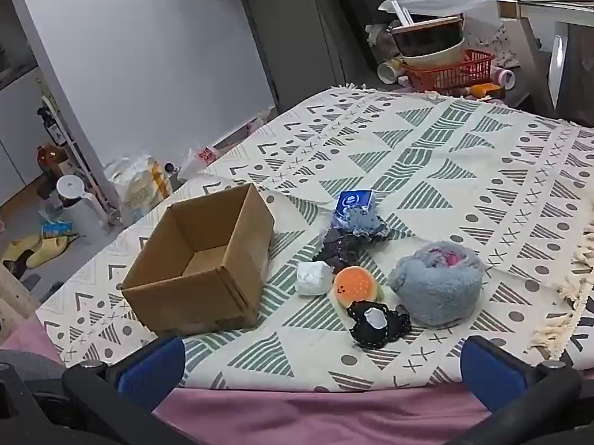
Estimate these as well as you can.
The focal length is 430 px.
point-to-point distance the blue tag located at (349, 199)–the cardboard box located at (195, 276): 24.6 cm
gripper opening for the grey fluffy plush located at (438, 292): 9.5 cm
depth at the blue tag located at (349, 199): 60.4 cm
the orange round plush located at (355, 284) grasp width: 4.7 cm
